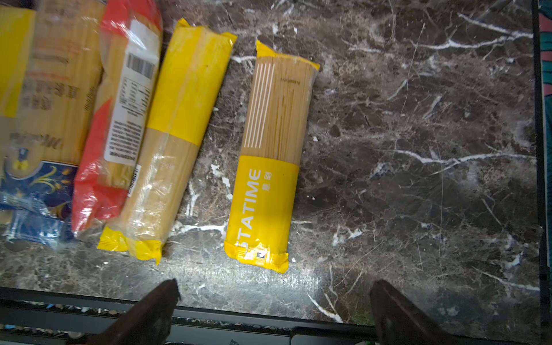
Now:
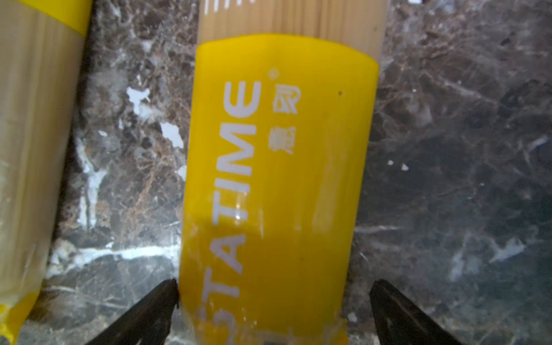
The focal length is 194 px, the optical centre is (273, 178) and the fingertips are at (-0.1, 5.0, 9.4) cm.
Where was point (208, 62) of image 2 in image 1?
[244, 161]
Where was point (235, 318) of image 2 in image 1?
[247, 244]
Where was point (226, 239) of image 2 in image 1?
[246, 218]
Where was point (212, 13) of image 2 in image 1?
[246, 147]
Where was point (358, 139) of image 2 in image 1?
[290, 187]
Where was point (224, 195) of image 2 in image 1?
[247, 203]
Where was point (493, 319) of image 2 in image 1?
[351, 263]
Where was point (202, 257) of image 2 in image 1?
[238, 224]
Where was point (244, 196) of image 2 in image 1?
[253, 203]
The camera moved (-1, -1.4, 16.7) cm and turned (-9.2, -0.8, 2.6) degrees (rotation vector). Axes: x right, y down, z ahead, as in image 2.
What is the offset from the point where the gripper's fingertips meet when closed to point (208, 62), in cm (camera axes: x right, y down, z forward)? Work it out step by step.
In image 1: (244, 161)
Lens distortion: small
Without the rotation = (244, 161) rotated by (9.2, 0.8, -2.6) degrees = (245, 130)
Disparity in y = 130 - 62 = 68 px
Pixels from centre = 130 - 178 = -48 px
Depth = (focal length * move down - pixels from centre * move ahead) / disparity = (194 * (-1.4) - (-48) * 16.7) / 68 = (-271.6 - (-801.6)) / 68 = 530 / 68 = 7.8 cm
Right of the camera ~ -2.7 cm
Down from the camera ~ -4.4 cm
From the fingertips = (right, down, depth) - fingertips = (-2.7, -4.4, 7.8) - (-0.1, 5.0, 9.4) = (-2.6, -9.4, -1.6) cm
Between the fingers? no
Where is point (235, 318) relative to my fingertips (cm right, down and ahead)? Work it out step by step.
In image 1: (247, 244)
Lens distortion: small
Without the rotation = (247, 244) rotated by (9.2, 0.8, -2.6) degrees = (253, 212)
Disparity in y = 212 - 318 = -106 px
Pixels from centre = 212 - 178 = 34 px
Depth = (focal length * move down - pixels from centre * move ahead) / disparity = (194 * (-1.4) - 34 * 16.7) / (-106) = (-271.6 - 567.8) / (-106) = -839.4 / (-106) = 7.9 cm
Right of the camera ~ -1.6 cm
Down from the camera ~ 5.4 cm
From the fingertips = (right, down, depth) - fingertips = (-1.6, 5.4, 7.9) - (-0.1, 5.0, 9.4) = (-1.5, 0.4, -1.5) cm
Between the fingers? yes
